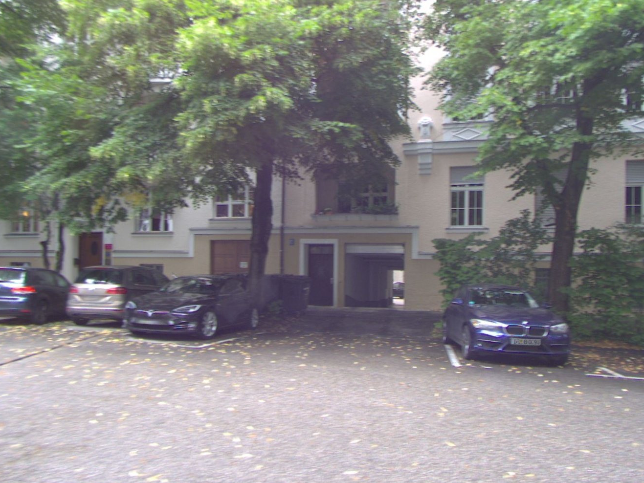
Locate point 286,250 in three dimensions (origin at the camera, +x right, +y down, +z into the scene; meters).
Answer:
(-1.56, 0.38, 20.68)

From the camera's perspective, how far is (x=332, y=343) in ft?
32.7

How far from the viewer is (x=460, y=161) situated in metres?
19.6

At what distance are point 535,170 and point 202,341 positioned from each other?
935 centimetres

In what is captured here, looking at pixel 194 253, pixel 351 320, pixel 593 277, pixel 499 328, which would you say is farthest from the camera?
pixel 194 253

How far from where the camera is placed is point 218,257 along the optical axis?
21634 millimetres

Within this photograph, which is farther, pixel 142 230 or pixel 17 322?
pixel 142 230

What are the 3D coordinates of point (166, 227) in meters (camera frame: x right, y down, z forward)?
(-7.32, -0.63, 22.34)

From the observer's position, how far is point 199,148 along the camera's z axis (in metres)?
8.38

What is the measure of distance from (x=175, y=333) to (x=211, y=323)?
84 cm

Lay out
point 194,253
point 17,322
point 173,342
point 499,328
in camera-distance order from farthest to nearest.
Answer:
point 194,253 > point 17,322 > point 173,342 > point 499,328

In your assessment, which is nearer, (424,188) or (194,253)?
(424,188)

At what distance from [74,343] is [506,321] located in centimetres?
784

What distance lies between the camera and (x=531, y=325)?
27.7 feet

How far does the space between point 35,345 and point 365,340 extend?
6624 millimetres

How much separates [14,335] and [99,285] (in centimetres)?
247

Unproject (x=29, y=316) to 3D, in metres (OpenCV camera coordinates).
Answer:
(-7.47, 1.83, 11.95)

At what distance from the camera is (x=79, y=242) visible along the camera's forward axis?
78.5ft

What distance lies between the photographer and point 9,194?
1506cm

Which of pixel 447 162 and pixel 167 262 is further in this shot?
pixel 167 262

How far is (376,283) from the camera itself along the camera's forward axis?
2942 cm

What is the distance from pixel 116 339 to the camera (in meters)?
9.32

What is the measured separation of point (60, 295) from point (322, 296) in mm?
10559
